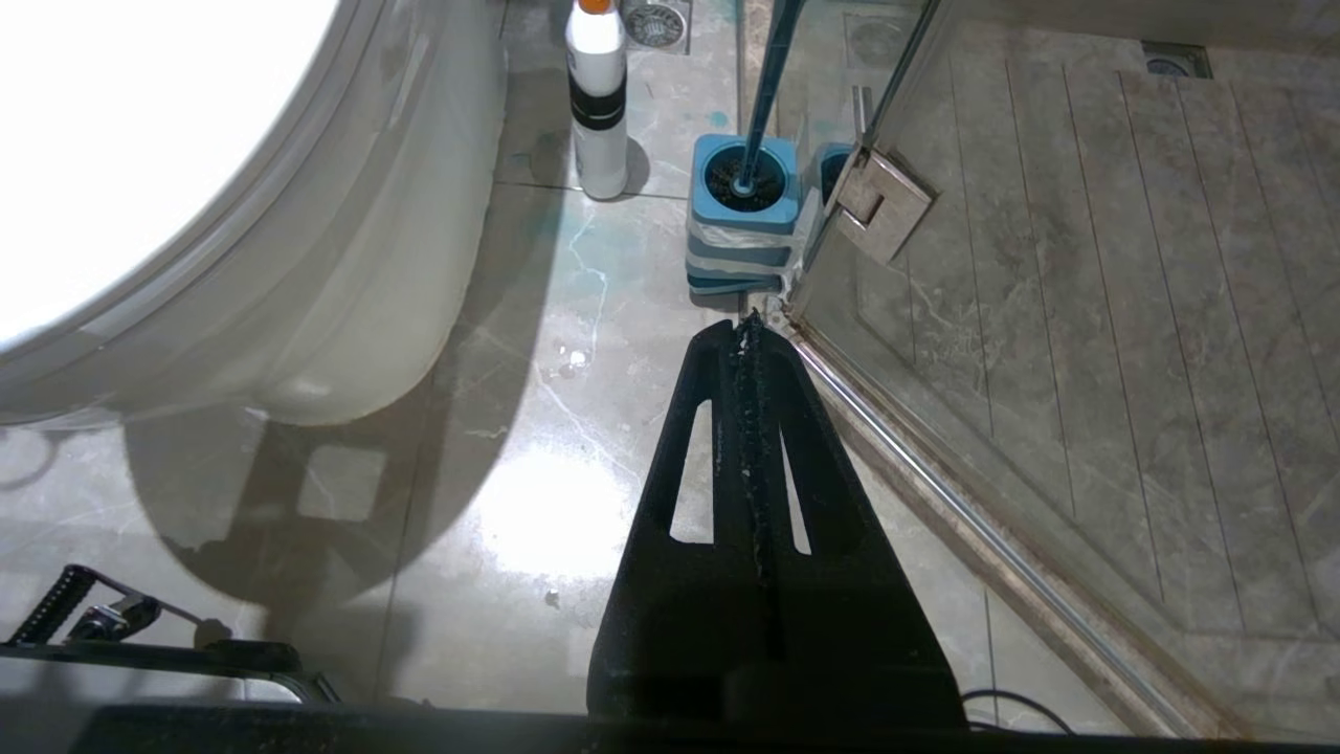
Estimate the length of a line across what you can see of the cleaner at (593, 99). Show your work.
True size ≈ 5.4 cm
Edges: (571, 100), (625, 98)
Size in the image = √((625 - 571)² + (100 - 98)²) = 54 px
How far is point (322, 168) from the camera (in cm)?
37.5
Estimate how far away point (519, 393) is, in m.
0.73
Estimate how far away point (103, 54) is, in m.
0.33
